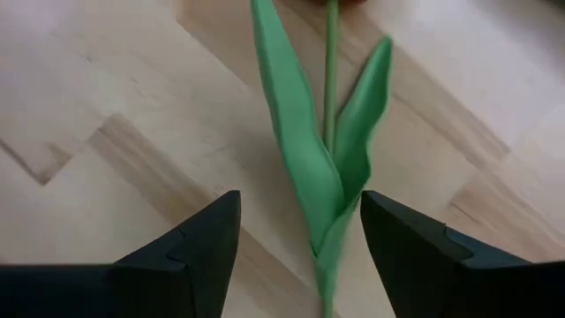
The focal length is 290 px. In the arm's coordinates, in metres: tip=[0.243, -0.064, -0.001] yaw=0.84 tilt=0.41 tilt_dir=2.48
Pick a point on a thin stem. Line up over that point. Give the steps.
Thin stem: pixel (332, 20)
Spot straight below the gripper: (308, 203)
Offset right in the picture: about 0.010 m
Offset up in the picture: about 0.075 m
Picture right, in the arm's axes = (cos(yaw), sin(yaw)) = (cos(0.84), sin(0.84)) = (0.667, 0.745)
Picture up, in the arm's axes = (-sin(yaw), cos(yaw)) = (-0.745, 0.667)
Move = offset right * picture right + offset up * picture up = 0.010 * (0.667, 0.745) + 0.075 * (-0.745, 0.667) = (-0.049, 0.057) m
New position = tip + move = (0.243, -0.064) + (-0.049, 0.057) = (0.194, -0.007) m
Length of the move = sqrt((-0.049)^2 + 0.057^2) = 0.075 m
Already lined up (within 0.02 m)? 0.075 >= 0.02, so no
